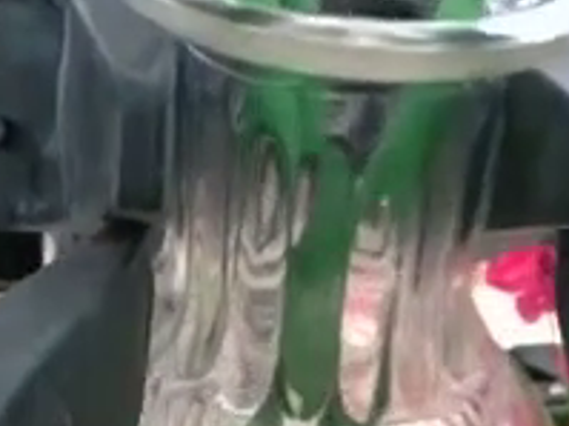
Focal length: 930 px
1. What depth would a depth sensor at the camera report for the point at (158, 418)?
The depth at the point at (158, 418) is 11.1 cm.
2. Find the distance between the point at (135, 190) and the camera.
In camera coordinates, the point at (135, 190) has a depth of 10.3 cm.
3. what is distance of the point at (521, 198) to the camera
In this image, the depth of the point at (521, 198) is roughly 10.5 cm.
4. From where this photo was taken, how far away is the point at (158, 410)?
Relative to the camera, the point at (158, 410) sits at a depth of 11.0 cm.
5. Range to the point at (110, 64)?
Relative to the camera, the point at (110, 64) sits at a depth of 10.4 cm.
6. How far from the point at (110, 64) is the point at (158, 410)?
A straight line from the point at (158, 410) to the point at (110, 64) would be 4.1 cm long.
